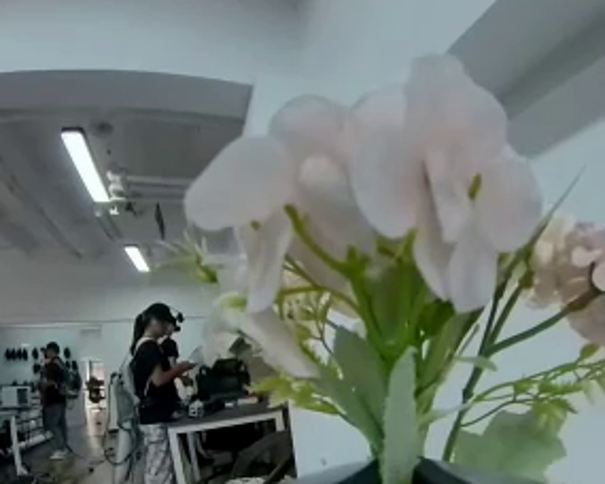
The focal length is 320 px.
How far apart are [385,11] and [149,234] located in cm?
427.8

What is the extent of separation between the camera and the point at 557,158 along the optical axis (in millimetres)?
388

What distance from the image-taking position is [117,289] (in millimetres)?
5771

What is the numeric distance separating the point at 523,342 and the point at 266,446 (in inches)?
64.69

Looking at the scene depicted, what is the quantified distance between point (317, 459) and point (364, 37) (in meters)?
1.169

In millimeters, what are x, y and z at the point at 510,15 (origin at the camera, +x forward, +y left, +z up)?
(355, -261, 337)

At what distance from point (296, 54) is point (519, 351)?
1503 millimetres

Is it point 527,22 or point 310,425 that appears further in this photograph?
point 310,425

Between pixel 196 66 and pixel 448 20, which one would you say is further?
pixel 196 66

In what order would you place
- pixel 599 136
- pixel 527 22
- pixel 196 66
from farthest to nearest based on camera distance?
pixel 196 66
pixel 527 22
pixel 599 136

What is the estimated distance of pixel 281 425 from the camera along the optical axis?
1.992 meters

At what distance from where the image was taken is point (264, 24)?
1470mm

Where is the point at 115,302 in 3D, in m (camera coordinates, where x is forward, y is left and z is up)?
(5.677, 3.389, -0.953)

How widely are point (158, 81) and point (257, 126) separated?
49.3 cm

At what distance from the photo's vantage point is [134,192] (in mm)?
3336

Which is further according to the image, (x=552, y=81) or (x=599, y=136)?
(x=552, y=81)

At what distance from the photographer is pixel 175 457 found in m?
1.786

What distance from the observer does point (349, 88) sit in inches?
31.58

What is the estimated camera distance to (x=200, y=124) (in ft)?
9.484

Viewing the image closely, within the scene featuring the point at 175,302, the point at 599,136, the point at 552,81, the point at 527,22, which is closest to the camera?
the point at 599,136

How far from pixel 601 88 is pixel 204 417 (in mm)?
2404

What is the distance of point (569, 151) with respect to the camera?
0.366 m

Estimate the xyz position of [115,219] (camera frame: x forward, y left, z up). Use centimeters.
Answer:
(381.1, 219.8, 31.0)
